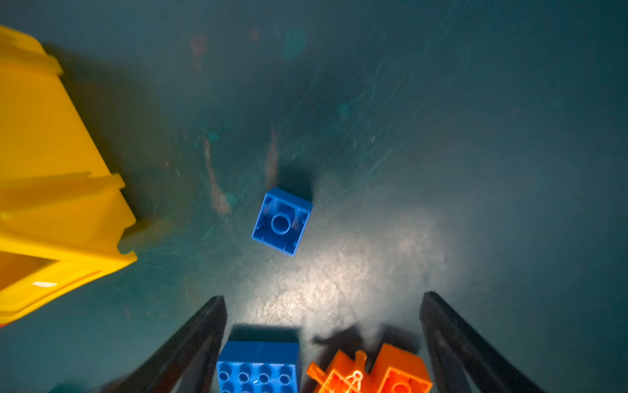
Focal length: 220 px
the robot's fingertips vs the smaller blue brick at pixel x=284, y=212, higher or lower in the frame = lower
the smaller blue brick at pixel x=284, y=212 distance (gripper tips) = 7 centimetres
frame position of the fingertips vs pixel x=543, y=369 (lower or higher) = higher
